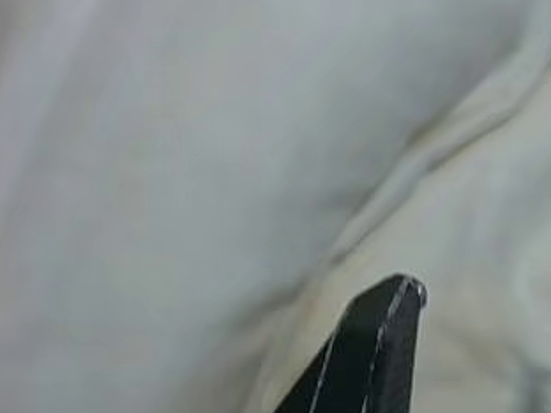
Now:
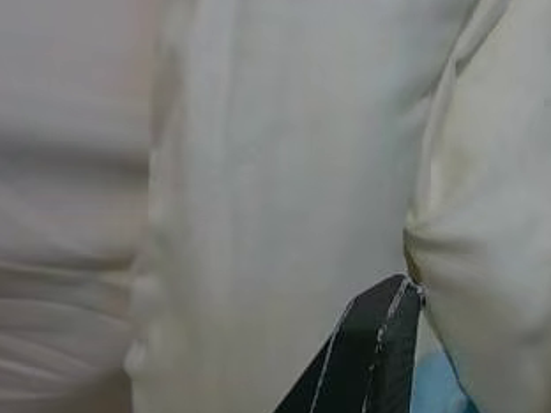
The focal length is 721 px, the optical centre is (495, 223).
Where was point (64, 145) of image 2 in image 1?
out of view
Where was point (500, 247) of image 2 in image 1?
out of view
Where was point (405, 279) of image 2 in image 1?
on the gripper
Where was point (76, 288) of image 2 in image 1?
out of view
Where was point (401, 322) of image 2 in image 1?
on the gripper
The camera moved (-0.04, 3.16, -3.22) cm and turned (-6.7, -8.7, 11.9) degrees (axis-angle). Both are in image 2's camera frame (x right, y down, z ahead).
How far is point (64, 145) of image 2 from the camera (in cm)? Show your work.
In image 1: out of view, so can't triangulate
Depth ≈ 15.6 cm
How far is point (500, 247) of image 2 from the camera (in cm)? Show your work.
In image 1: out of view, so can't triangulate
Depth ≈ 15.0 cm
